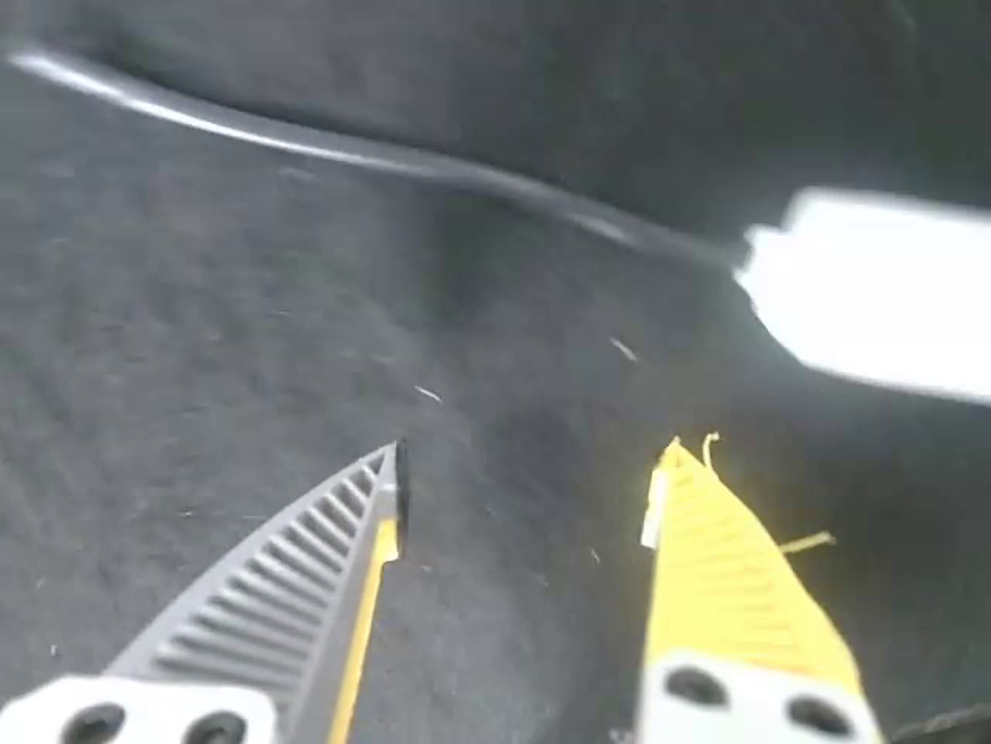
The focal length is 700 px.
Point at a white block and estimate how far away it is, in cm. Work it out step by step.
Pixel: (883, 310)
Endpoints: (856, 378), (885, 196)
Size in the image = sqrt((885 - 856)**2 + (378 - 196)**2) = 184 px
Physical size ~ 3.8 cm
Distance from the camera = focal length * physical size / size in the image = 700 * 3.8 / 184 = 14.5 cm
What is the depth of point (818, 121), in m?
0.128
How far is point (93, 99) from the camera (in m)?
0.121
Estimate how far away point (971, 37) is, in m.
0.123
